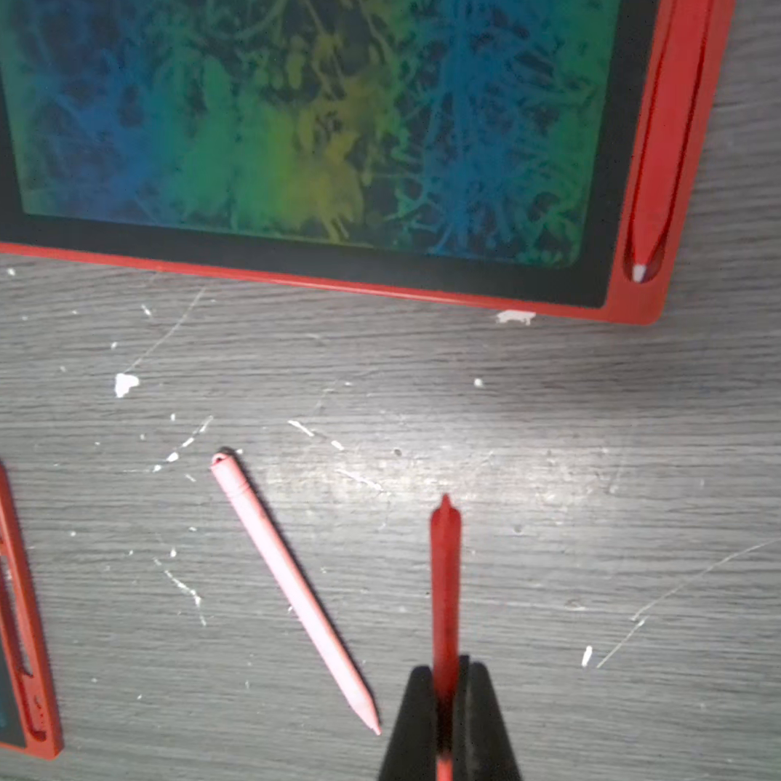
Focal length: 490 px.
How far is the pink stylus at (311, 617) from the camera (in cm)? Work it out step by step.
Real span ≈ 12.1 cm
Endpoints: (217, 454), (379, 733)
Apparent span = √((379 − 217)² + (733 − 454)²) = 323 px
Depth = focal length × real span ÷ apparent span = 490 × 12.1 ÷ 323 = 18.4 cm
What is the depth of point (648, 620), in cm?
16.3
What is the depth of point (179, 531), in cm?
18.5
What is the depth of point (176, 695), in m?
0.211
